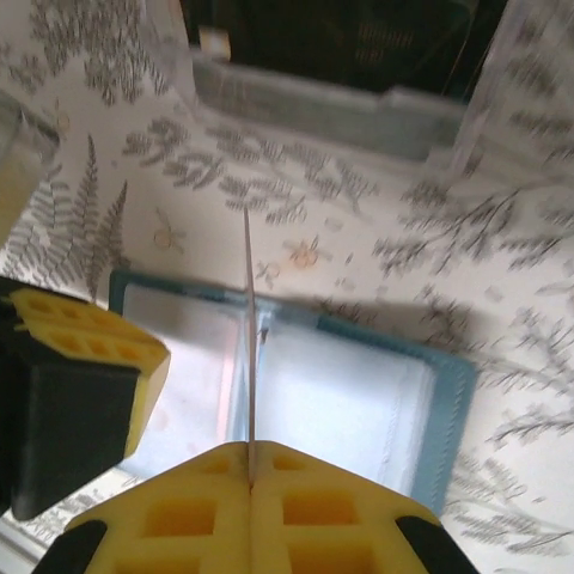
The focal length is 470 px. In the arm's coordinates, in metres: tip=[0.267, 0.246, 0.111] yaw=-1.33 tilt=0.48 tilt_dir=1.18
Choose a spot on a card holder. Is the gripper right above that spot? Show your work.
Card holder: at (348, 395)
Spot straight below the gripper: (339, 343)
Gap right in the picture ≈ 0.003 m
Gap up in the picture ≈ -0.020 m
Picture right, in the arm's axes = (cos(yaw), sin(yaw)) = (cos(-1.33), sin(-1.33)) = (0.238, -0.971)
Picture up, in the arm's axes = (-sin(yaw), cos(yaw)) = (0.971, 0.238)
Move = gap right · picture right + gap up · picture up = 0.003 · (0.238, -0.971) + (-0.020) · (0.971, 0.238) = (-0.019, -0.008) m
Goal = tip + move = (0.267, 0.246) + (-0.019, -0.008) = (0.248, 0.238) m
Length of the move = √((-0.019)² + (-0.008)²) = 0.021 m
Lined up (within 0.02 m)? 0.021 ≥ 0.02, so no
